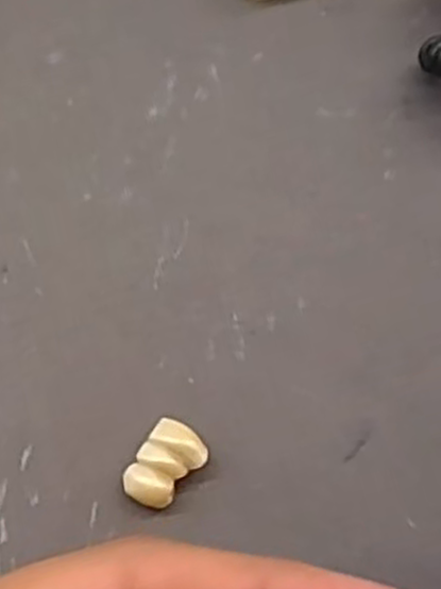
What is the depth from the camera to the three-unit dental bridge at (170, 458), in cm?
18.7
